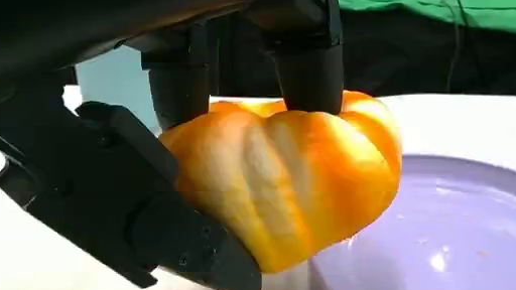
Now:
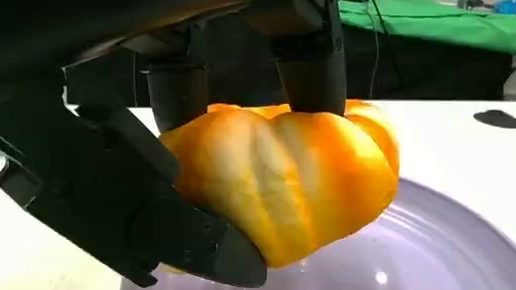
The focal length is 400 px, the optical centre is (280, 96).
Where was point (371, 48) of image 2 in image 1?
[446, 41]
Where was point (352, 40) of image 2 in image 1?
[429, 33]
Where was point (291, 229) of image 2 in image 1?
moved
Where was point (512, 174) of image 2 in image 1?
out of view
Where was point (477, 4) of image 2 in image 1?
out of view
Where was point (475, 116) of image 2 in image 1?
out of view
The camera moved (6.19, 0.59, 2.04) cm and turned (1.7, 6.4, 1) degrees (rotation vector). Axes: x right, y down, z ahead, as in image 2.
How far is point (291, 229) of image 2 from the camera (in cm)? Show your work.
In image 1: it moved, so can't triangulate
Depth by eye ≈ 11.7 cm
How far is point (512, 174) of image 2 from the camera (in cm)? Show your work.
In image 1: out of view, so can't triangulate
Depth by eye ≈ 36.4 cm
